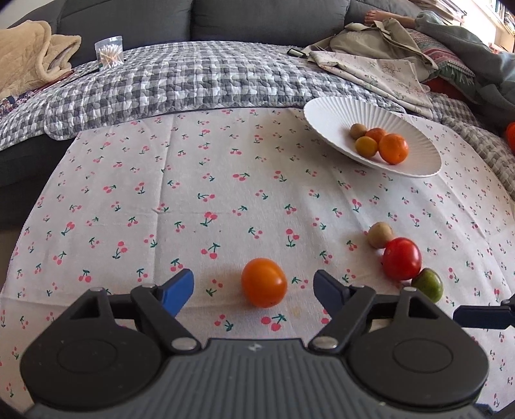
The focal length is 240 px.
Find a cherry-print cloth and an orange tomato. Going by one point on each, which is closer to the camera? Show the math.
Cherry-print cloth: pixel (206, 192), depth ≈ 24.1 cm
Orange tomato: pixel (263, 281), depth ≈ 15.4 cm
Compare the depths: 15.4 < 24.1
Closer to the camera: orange tomato
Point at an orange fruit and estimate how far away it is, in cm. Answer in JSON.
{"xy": [394, 149], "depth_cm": 26.0}
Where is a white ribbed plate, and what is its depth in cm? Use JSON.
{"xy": [331, 117], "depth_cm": 32.9}
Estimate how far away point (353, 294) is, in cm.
8.8
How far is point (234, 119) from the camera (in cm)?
34.5
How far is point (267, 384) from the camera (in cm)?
4.7
